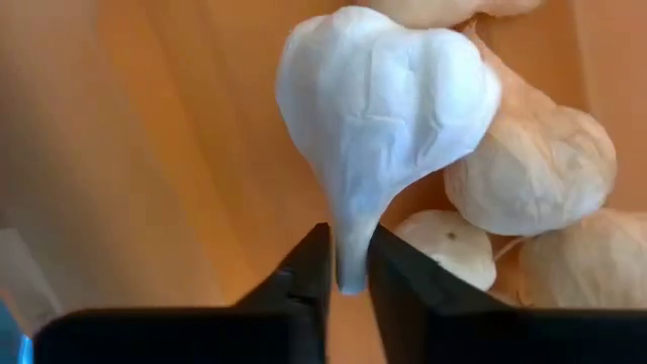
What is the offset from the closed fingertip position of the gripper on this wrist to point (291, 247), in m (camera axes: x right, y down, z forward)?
(-0.024, 0.010, 0.038)

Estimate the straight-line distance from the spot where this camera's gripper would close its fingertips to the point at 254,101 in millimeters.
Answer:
66

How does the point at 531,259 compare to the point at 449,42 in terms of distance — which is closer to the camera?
the point at 449,42

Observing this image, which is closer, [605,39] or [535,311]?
[535,311]

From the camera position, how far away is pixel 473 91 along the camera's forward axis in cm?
8.0

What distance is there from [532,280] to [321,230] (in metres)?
0.08

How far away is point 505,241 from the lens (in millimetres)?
123

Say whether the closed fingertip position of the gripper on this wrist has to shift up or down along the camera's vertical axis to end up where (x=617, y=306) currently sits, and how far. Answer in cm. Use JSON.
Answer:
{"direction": "down", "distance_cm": 1.8}

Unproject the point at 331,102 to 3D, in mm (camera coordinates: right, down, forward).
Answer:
(2, -20, 80)

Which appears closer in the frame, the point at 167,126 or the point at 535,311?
the point at 535,311

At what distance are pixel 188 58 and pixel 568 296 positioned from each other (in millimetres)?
156

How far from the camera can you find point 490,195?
0.10 m

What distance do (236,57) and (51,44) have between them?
0.08m

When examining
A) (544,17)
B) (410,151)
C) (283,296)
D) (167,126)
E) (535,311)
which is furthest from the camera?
(167,126)

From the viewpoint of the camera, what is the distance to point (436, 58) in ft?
0.26

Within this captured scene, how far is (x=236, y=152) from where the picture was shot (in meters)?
0.14

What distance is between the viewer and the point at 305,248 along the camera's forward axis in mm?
83

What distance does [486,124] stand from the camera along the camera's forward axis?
86mm

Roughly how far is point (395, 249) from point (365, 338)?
3.69 inches

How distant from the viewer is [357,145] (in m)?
0.08

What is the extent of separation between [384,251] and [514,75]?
0.07m

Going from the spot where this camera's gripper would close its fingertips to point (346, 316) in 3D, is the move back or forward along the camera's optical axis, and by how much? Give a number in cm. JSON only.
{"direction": "forward", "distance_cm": 4.5}

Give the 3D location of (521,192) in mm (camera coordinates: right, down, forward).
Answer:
(56, 3, 92)

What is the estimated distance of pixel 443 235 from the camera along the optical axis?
0.11 meters

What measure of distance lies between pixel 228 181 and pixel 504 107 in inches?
4.16

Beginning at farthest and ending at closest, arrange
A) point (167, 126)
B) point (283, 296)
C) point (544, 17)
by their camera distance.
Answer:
point (167, 126) → point (544, 17) → point (283, 296)

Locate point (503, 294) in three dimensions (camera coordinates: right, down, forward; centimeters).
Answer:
(7.5, 4.6, 13.4)
